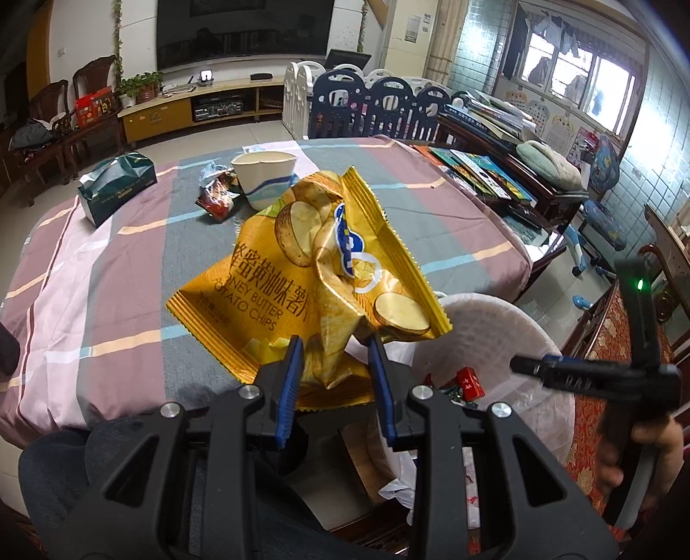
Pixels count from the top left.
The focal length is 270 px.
Could you work out the distance between the surface at (472, 82) and the surface at (154, 232)?

about 322 cm

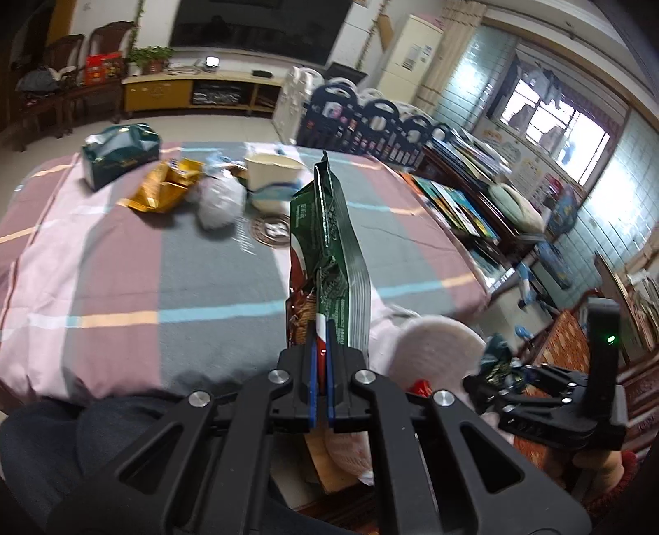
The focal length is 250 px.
Could you work out the distance between the surface at (502, 122) and the surface at (147, 108)?

about 447 cm

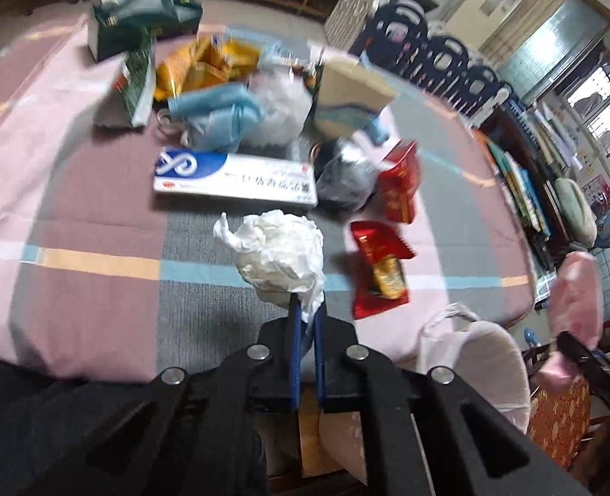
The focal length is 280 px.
Could you work out the distance between the surface at (145, 396) and the surface at (288, 371)?

about 4 cm

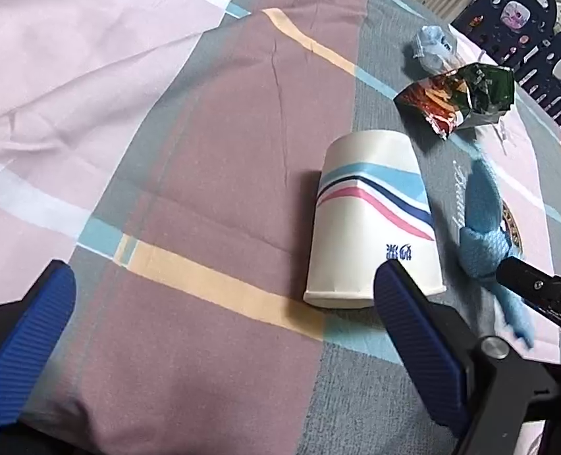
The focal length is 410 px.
Could you work out the distance between the surface at (241, 194) and the surface at (270, 229)?

about 2 cm

